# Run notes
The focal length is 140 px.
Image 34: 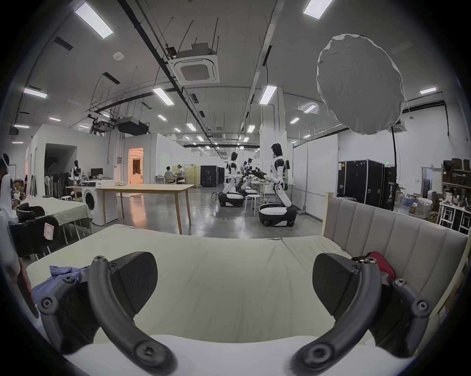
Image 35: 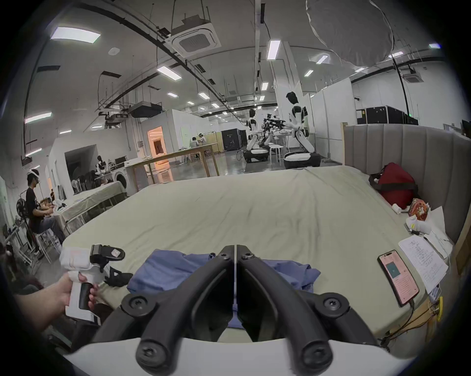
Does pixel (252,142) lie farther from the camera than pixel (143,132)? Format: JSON {"estimate": false}
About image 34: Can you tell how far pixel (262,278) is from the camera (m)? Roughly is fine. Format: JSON {"estimate_m": 0.6}
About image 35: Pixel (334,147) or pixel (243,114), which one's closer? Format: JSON {"estimate": "pixel (334,147)"}
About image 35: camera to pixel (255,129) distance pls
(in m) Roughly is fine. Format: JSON {"estimate_m": 3.6}
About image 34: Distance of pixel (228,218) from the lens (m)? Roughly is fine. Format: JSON {"estimate_m": 3.0}
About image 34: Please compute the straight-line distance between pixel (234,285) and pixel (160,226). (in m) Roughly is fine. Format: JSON {"estimate_m": 2.3}
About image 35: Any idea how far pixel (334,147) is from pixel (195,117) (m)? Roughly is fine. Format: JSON {"estimate_m": 7.8}
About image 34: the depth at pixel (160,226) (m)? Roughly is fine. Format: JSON {"estimate_m": 2.4}
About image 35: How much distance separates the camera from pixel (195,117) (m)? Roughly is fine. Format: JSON {"estimate_m": 7.7}
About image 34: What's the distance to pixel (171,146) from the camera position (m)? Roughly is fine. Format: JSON {"estimate_m": 7.5}
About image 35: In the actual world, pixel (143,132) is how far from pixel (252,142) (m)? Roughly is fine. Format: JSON {"estimate_m": 6.8}
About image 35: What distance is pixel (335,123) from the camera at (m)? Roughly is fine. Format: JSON {"estimate_m": 2.3}
